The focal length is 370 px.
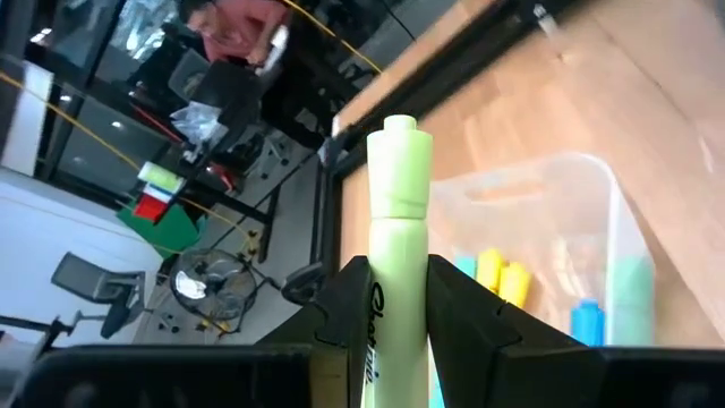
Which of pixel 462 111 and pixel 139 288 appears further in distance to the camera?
pixel 139 288

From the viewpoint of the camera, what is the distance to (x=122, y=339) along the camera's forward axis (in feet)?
11.75

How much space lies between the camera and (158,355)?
34 mm

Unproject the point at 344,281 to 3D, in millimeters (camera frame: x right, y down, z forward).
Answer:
(-5, 17, 83)

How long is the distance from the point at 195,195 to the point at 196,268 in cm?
61.0

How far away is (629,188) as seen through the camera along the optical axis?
0.768 ft

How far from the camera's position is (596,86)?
0.28 m

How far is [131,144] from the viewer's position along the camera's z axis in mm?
3804

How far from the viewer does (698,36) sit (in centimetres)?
24.2

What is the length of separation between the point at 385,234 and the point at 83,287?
14.323ft

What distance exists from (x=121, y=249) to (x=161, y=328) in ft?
3.52

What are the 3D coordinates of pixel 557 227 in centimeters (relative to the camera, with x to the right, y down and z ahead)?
(12.8, 1.3, 24.3)

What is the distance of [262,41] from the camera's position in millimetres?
1984

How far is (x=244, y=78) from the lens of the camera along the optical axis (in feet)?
6.01

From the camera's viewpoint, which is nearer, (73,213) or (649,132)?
(649,132)

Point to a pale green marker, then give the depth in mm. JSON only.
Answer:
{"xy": [399, 170], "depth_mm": 96}

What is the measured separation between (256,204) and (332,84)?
172.5 cm

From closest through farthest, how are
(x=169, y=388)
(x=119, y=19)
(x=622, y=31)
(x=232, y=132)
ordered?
(x=169, y=388) < (x=622, y=31) < (x=232, y=132) < (x=119, y=19)
